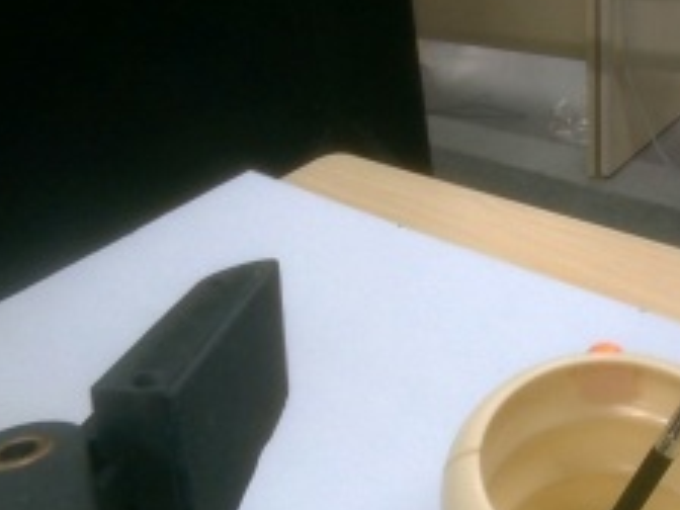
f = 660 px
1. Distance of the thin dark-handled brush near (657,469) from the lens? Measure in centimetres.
It's 19.0 cm away.
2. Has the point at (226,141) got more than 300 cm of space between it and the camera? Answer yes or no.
no
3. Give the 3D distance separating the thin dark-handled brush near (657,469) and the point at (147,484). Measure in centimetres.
Roughly 17.1 cm in a straight line.
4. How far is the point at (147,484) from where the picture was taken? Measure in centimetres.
The camera is 7.2 cm from the point at (147,484).
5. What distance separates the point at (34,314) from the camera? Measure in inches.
Depth: 19.3 in.
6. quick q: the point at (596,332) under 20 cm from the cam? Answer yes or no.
no
